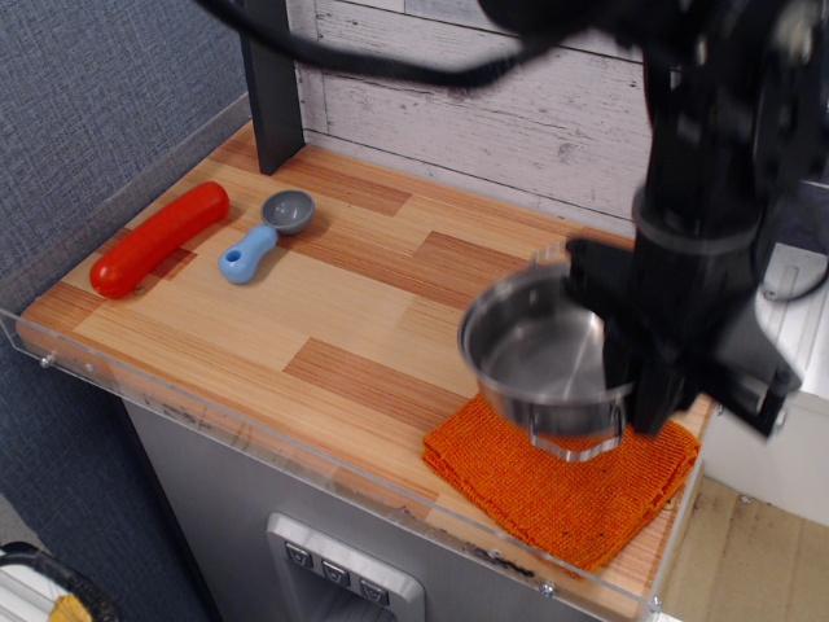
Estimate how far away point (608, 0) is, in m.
0.15
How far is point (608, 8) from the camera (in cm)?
14.9
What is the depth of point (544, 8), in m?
0.15
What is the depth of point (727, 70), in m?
0.19
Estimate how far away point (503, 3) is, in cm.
15.6
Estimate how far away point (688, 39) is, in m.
0.18
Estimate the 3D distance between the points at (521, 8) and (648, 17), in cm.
3.6
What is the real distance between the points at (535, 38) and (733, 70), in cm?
6.0
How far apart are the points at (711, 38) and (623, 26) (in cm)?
2.3
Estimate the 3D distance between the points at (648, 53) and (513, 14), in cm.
3.8
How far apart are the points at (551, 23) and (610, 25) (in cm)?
2.1
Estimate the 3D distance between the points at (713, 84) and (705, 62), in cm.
1.0
